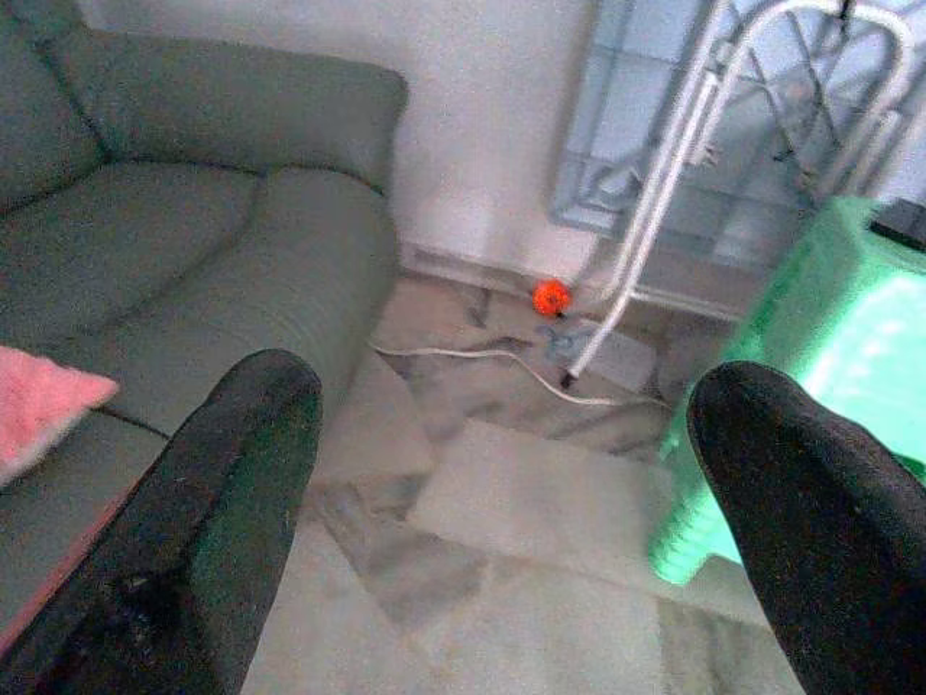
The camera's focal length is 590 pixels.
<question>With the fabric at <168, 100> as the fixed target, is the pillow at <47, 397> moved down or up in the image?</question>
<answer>up</answer>
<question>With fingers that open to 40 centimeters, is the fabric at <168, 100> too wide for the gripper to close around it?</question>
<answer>no</answer>
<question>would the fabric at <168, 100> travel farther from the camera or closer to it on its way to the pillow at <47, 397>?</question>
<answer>closer</answer>
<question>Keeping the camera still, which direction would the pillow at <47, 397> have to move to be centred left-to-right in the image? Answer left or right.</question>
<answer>right</answer>
